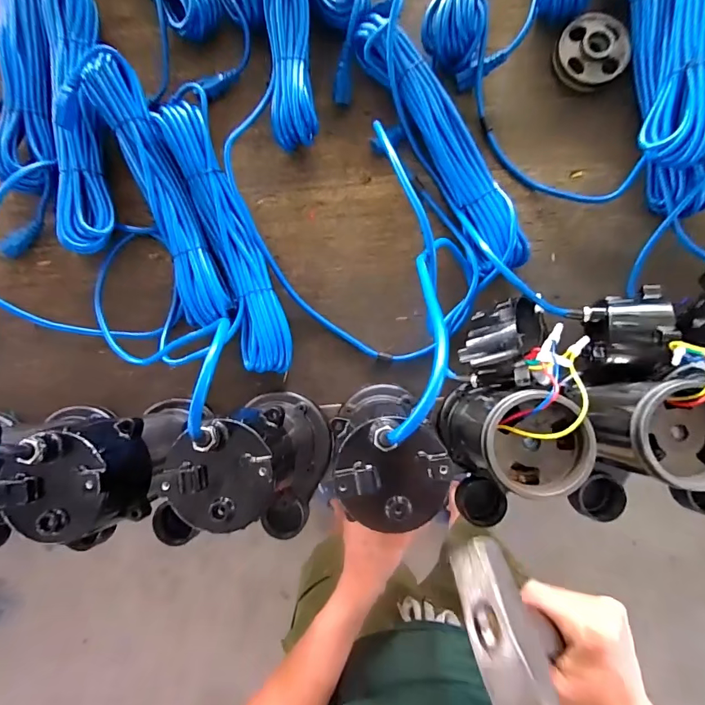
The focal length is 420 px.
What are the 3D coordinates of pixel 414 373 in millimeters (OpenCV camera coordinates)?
(81, 27, 548)

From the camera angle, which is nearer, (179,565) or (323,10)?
(323,10)

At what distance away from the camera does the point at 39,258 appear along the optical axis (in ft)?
1.903

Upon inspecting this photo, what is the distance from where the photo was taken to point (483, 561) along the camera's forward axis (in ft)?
0.942

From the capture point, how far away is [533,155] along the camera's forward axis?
0.567 metres

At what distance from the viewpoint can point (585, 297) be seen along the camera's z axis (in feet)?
1.770

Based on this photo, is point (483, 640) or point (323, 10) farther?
point (323, 10)

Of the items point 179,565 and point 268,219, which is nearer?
point 268,219

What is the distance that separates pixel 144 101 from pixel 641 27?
2.039ft

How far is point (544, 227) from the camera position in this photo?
54.8cm

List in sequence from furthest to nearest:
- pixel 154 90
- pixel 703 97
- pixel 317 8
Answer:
pixel 154 90
pixel 317 8
pixel 703 97

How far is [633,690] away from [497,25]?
0.754 metres

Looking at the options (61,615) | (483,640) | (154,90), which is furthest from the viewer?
(61,615)

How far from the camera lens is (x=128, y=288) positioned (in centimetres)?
59.7

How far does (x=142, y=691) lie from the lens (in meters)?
1.431

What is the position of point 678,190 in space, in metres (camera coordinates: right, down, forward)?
(0.388, -0.193, 0.507)

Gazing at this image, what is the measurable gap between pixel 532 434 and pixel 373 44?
48.1 cm

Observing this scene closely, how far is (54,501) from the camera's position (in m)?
0.319

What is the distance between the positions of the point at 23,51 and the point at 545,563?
5.371 feet

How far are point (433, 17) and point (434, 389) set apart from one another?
0.515 metres

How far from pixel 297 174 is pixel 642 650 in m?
1.797

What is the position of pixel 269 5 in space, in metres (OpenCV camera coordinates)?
(-0.102, -0.424, 0.522)

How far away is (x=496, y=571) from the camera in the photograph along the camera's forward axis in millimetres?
287
